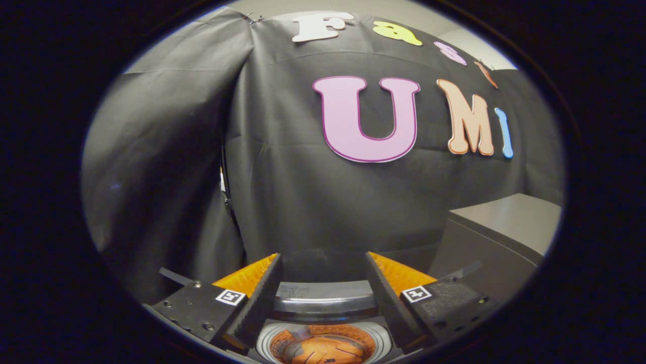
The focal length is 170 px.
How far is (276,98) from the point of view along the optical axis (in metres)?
0.385

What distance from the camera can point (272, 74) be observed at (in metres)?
0.357

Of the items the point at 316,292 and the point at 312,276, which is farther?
the point at 312,276

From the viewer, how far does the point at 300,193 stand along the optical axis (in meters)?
0.447

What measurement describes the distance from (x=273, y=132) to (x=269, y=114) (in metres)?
0.065

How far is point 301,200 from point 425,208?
381 millimetres

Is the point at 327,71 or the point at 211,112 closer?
the point at 211,112

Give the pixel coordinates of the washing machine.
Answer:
(323, 298)

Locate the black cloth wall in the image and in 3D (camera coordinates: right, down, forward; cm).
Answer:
[303,192], at (-6.7, 1.1, 44.7)

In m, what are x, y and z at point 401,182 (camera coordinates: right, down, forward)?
(0.212, -0.021, 0.440)

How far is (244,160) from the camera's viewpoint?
0.350 meters

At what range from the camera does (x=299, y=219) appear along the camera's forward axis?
0.456 meters

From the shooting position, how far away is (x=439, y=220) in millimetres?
460

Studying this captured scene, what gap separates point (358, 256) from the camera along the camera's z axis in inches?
18.98

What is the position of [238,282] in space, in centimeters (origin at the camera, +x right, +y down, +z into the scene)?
(-6.0, 7.3, 8.3)

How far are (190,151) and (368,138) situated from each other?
0.431 meters

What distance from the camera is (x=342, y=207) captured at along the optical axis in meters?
0.459

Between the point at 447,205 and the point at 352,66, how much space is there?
58.7cm

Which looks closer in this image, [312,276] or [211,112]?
[211,112]

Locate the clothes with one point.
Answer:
[323, 351]
